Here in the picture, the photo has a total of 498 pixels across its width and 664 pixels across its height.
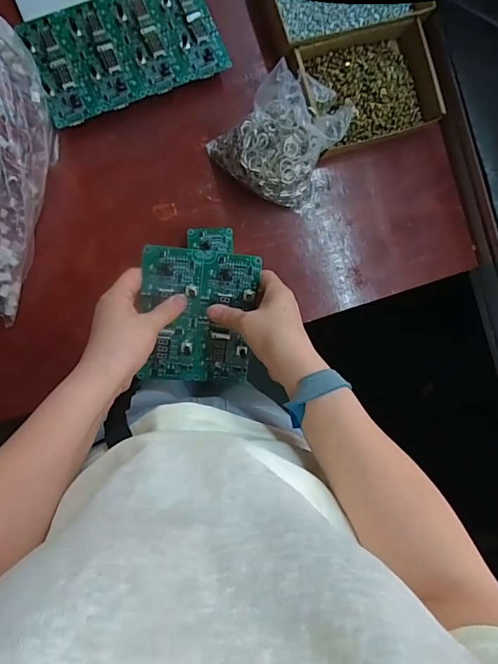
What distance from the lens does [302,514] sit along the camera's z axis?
224mm

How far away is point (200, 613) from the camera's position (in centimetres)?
17.1

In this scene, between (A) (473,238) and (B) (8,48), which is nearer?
(B) (8,48)

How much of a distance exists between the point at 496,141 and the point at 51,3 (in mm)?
596

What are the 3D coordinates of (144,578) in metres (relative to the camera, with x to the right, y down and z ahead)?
(-0.044, 0.103, 0.177)

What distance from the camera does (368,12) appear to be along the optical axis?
0.57m

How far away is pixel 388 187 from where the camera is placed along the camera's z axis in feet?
1.97

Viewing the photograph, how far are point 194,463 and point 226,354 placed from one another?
0.599ft

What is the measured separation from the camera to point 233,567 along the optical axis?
0.19m

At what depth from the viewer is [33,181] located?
0.48 m

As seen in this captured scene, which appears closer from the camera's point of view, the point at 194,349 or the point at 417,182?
the point at 194,349

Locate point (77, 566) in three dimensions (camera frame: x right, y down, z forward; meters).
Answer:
(-0.070, 0.096, 0.173)

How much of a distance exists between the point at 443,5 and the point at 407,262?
0.33 meters

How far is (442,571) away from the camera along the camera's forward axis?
289 millimetres

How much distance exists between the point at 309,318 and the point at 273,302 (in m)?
0.21

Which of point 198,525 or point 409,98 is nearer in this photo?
point 198,525

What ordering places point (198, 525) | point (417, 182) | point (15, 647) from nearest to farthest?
point (15, 647)
point (198, 525)
point (417, 182)

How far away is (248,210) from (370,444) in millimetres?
358

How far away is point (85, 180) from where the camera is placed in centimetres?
54.3

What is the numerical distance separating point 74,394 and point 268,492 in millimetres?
170

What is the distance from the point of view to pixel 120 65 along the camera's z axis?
0.52 m

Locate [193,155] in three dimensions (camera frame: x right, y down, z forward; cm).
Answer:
(-7.4, -23.4, 56.0)

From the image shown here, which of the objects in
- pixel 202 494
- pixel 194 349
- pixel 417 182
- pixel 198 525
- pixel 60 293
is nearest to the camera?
pixel 198 525
